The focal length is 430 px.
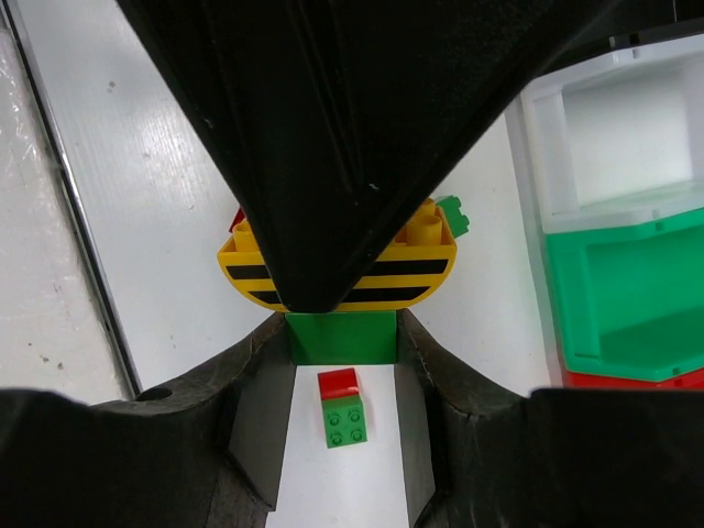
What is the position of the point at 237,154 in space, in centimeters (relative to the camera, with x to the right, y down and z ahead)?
(-2.1, -1.8, 7.3)

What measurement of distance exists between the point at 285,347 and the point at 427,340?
43mm

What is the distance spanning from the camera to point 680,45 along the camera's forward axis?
0.976 feet

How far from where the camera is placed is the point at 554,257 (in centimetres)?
35.0

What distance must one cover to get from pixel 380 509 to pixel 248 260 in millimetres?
356

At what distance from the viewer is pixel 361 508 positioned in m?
0.384

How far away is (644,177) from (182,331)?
0.423 metres

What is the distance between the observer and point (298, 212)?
80 millimetres

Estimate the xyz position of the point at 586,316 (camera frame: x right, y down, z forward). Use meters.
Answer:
(0.183, 0.044, 0.348)

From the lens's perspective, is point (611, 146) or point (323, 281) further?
point (611, 146)

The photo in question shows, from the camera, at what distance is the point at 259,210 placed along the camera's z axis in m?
0.081

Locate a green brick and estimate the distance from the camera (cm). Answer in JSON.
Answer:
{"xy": [342, 343], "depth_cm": 13.1}

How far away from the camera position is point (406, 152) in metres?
0.069

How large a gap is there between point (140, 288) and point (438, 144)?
12.88 inches

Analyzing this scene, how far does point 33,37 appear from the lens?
1.001 ft

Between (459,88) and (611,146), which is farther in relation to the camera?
(611,146)

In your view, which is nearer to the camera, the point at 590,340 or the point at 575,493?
the point at 575,493

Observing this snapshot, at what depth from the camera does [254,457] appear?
0.088 metres

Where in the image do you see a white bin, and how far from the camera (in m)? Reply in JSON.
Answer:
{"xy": [539, 144], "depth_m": 0.337}
